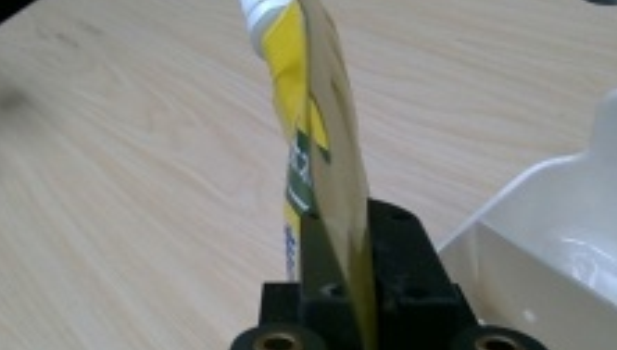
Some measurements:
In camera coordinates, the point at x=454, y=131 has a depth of 14.5 inches.
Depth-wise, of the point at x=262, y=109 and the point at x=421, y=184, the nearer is the point at x=421, y=184.
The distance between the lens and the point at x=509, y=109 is 14.5 inches.
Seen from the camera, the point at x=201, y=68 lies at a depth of 19.6 inches.
